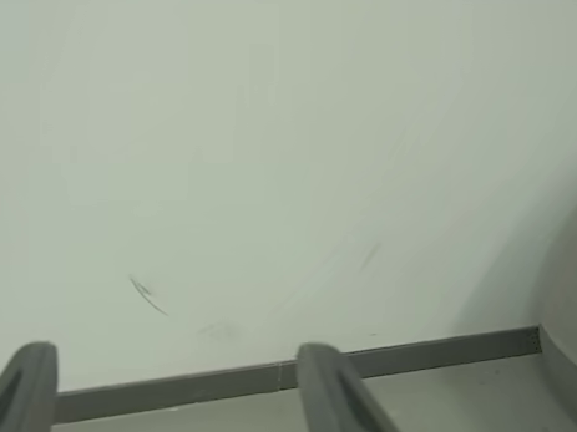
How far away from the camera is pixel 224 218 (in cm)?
60.8

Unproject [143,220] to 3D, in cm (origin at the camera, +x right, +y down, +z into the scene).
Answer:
(-13.9, 0.5, 58.4)

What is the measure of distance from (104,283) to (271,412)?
25.7 centimetres

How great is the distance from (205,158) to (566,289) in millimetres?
398

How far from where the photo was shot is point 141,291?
0.624 metres

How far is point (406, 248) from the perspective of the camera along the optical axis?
69.2 centimetres

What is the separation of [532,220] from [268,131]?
0.329m

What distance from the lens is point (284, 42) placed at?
540mm

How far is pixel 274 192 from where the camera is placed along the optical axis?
2.000ft

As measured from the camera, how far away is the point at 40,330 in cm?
61.2

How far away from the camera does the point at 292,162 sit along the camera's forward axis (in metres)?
0.600

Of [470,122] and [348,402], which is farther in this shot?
[470,122]

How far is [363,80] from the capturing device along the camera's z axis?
579mm

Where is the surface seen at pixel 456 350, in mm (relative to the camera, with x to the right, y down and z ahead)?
(209, 170, 793)

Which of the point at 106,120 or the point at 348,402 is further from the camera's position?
the point at 106,120

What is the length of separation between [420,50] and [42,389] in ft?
1.781

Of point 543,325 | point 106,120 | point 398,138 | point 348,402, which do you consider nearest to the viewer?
point 348,402

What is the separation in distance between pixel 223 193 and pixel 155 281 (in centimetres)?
12.0

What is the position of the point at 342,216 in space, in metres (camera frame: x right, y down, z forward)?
(0.054, 0.001, 0.646)

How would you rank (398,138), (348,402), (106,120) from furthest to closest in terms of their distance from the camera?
(398,138) → (106,120) → (348,402)

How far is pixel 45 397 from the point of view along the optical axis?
0.293 ft

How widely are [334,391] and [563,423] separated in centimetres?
73.3

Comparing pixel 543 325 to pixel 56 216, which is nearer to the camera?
pixel 56 216
